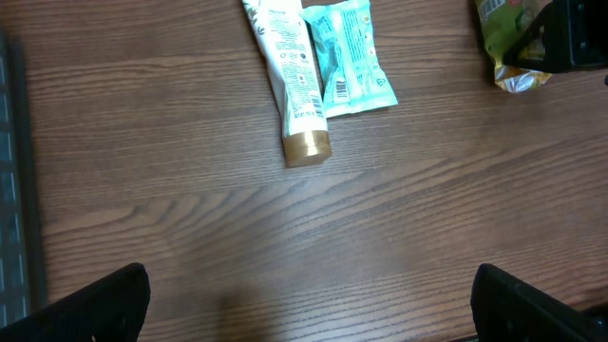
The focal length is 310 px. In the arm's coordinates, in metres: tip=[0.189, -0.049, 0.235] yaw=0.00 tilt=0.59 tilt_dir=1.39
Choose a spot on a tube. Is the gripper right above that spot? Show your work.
Tube: pixel (273, 14)
Where the gripper would land: (277, 228)
Error right in the image ≈ -0.011 m
Error up in the image ≈ 0.231 m
Image right, in the arm's axes = (cos(yaw), sin(yaw)) = (cos(0.00), sin(0.00)) = (1.000, 0.000)
Image up, in the arm's axes = (-sin(yaw), cos(yaw)) = (0.000, 1.000)
Move = error right × image right + error up × image up = -0.011 × (1.000, 0.000) + 0.231 × (0.000, 1.000) = (-0.011, 0.231) m
New position = tip + move = (0.189, -0.049) + (-0.011, 0.231) = (0.178, 0.182) m
Length of the move = √((-0.011)² + 0.231²) = 0.231 m
Lined up (within 0.02 m)? 0.231 ≥ 0.02, so no
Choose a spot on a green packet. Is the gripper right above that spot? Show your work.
Green packet: pixel (507, 15)
Where the gripper would land: (277, 228)
Error right in the image ≈ 0.254 m
Error up in the image ≈ 0.243 m
Image right, in the arm's axes = (cos(yaw), sin(yaw)) = (cos(0.00), sin(0.00)) = (1.000, 0.000)
Image up, in the arm's axes = (-sin(yaw), cos(yaw)) = (0.000, 1.000)
Move = error right × image right + error up × image up = 0.254 × (1.000, 0.000) + 0.243 × (0.000, 1.000) = (0.254, 0.243) m
New position = tip + move = (0.189, -0.049) + (0.254, 0.243) = (0.443, 0.194) m
Length of the move = √(0.254² + 0.243²) = 0.352 m
Lined up (within 0.02 m)? 0.352 ≥ 0.02, so no
